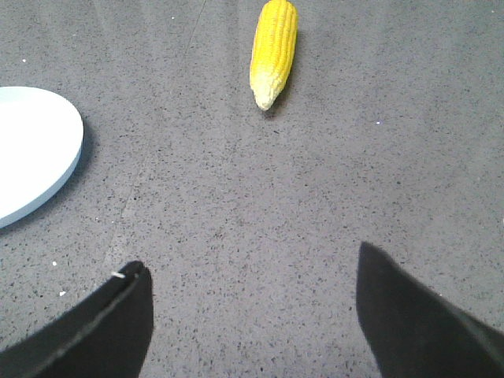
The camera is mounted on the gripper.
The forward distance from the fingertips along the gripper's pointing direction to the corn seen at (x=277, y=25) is 14.8 in.
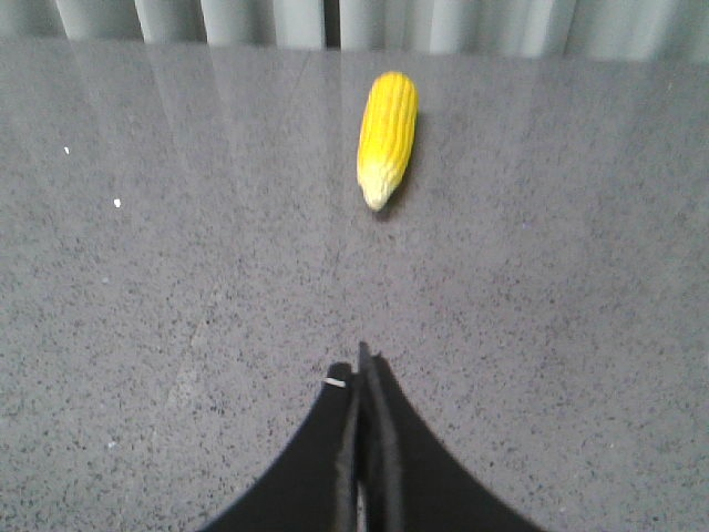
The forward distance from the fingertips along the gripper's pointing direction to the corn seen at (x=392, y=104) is 15.8 in.
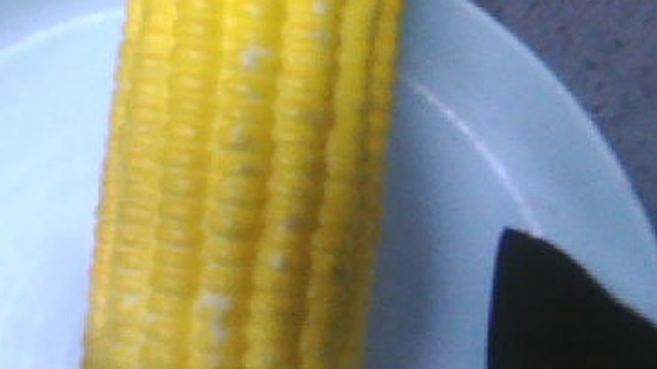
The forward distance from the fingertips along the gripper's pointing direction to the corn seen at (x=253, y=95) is 1.1 in.
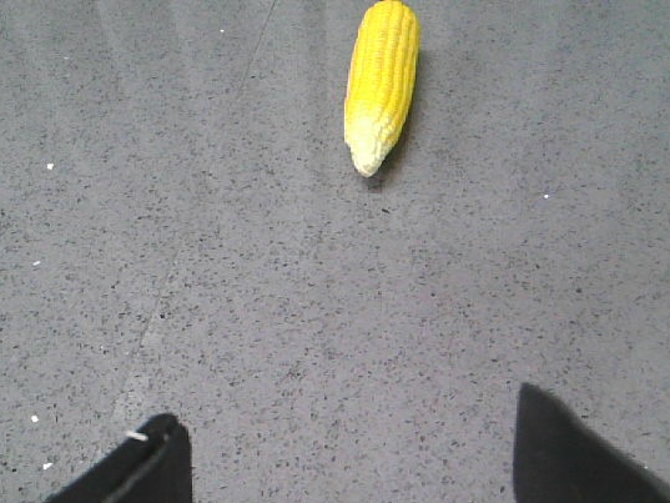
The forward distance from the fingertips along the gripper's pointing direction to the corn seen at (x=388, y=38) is 15.0 in.
